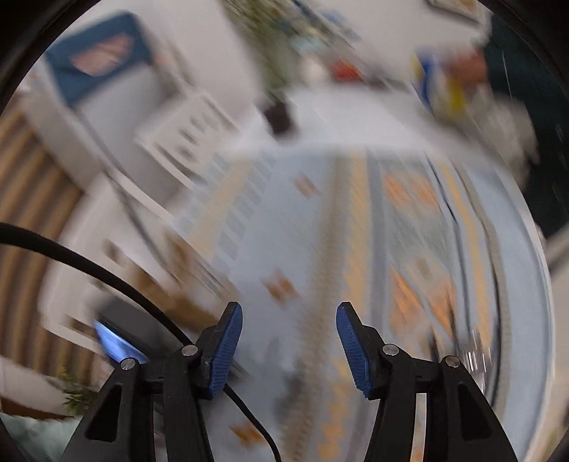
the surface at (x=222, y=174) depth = 45.5cm
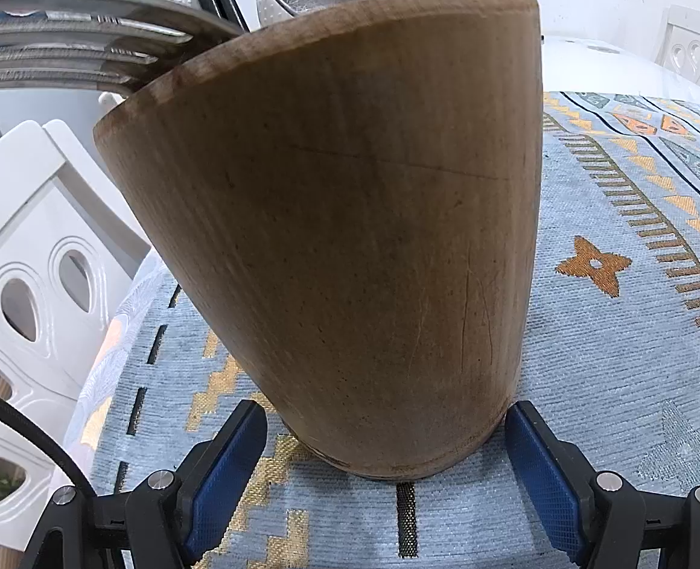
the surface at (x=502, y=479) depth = 10.1cm
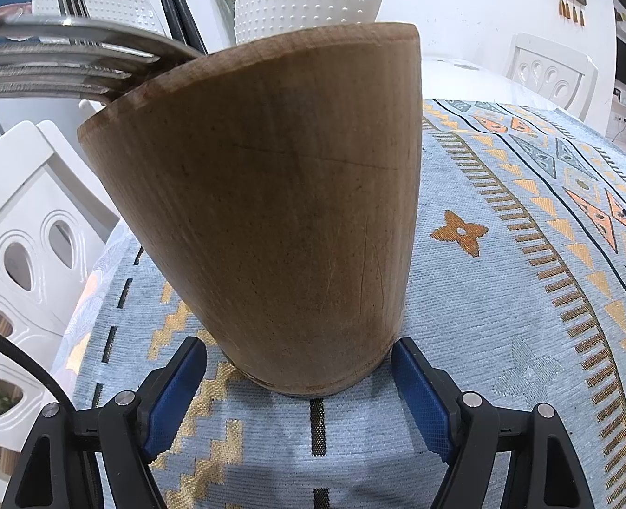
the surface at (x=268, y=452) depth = 9.7cm
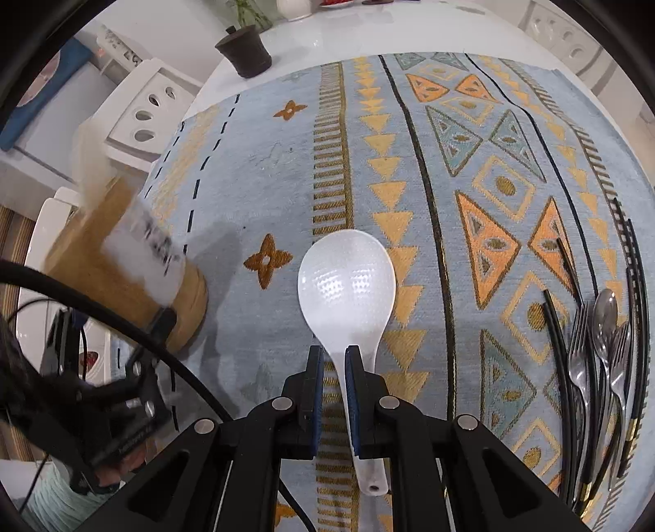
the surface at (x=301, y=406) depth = 7.6cm
